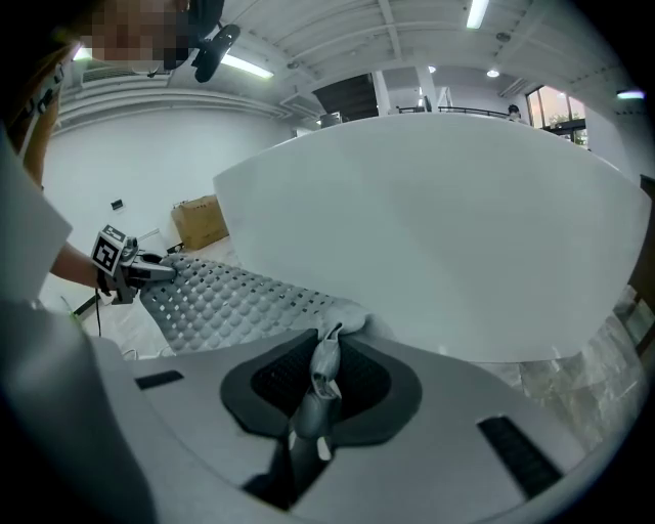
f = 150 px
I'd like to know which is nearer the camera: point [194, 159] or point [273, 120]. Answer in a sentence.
Point [194, 159] is closer to the camera.
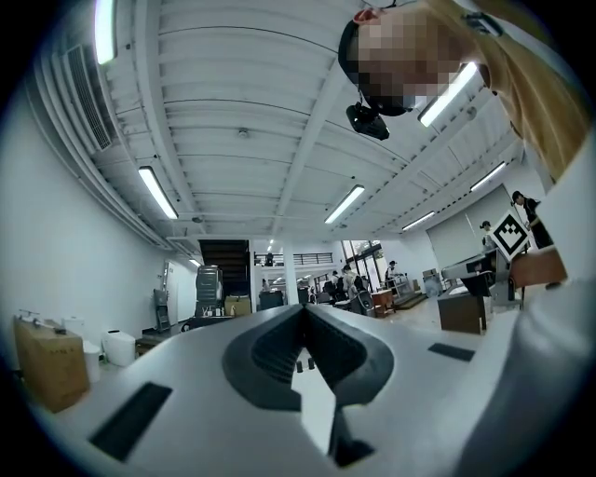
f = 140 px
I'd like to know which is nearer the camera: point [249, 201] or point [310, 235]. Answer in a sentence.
Point [249, 201] is closer to the camera.
